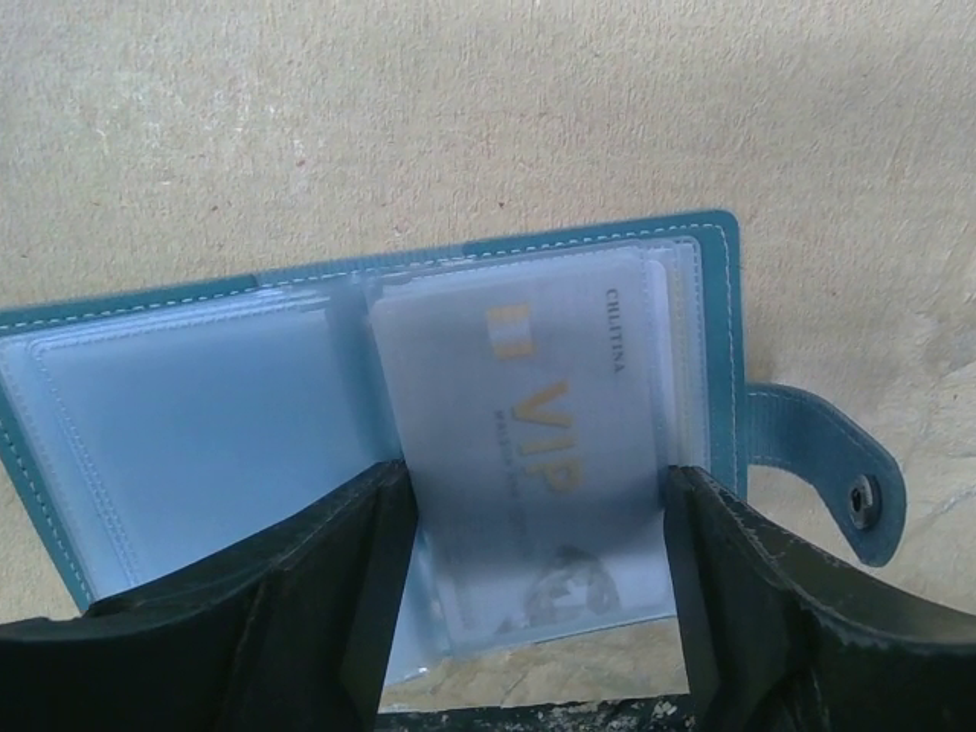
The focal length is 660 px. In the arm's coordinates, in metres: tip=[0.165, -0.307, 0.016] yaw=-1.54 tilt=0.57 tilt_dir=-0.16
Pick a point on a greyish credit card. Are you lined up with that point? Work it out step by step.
Greyish credit card: at (517, 342)
Going straight down, the gripper lands at: (540, 477)
Offset right in the image: about -0.005 m
Offset up in the image: about 0.034 m
Image right, in the arm's axes = (cos(yaw), sin(yaw)) = (cos(-1.54), sin(-1.54)) = (0.031, -1.000)
Image up, in the arm's axes = (-sin(yaw), cos(yaw)) = (1.000, 0.031)
Move = offset right * image right + offset up * image up = -0.005 * (0.031, -1.000) + 0.034 * (1.000, 0.031) = (0.034, 0.006) m
Goal = tip + move = (0.165, -0.307) + (0.034, 0.006) = (0.199, -0.301) m
Length of the move = sqrt(0.034^2 + 0.006^2) = 0.035 m
Lined up (within 0.02 m)? 0.035 >= 0.02, so no
